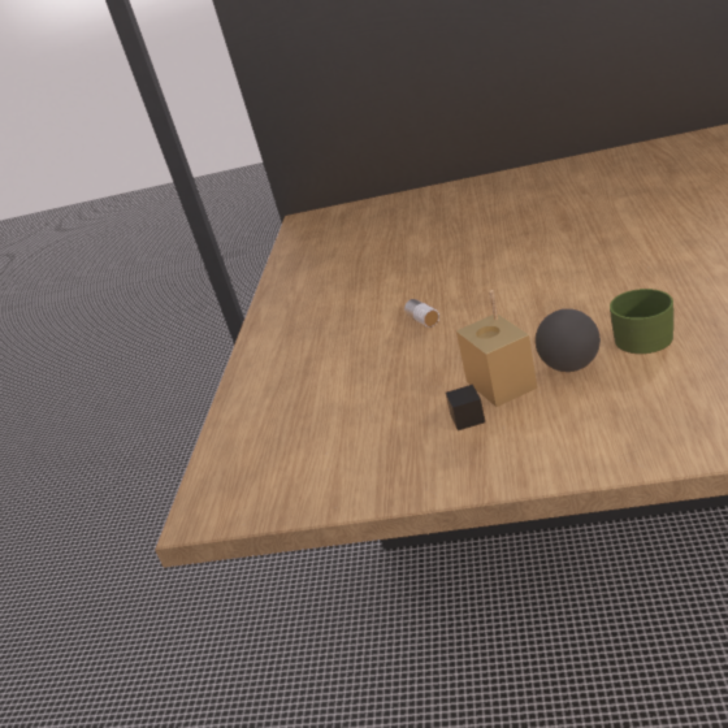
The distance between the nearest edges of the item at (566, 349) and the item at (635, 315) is 25 millimeters.
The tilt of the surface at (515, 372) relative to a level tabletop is 90°.
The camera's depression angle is 30°.
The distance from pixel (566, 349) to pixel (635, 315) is 141 millimeters.
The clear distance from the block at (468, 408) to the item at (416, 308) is 207 millimeters.
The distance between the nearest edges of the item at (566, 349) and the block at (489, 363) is 16 millimeters.
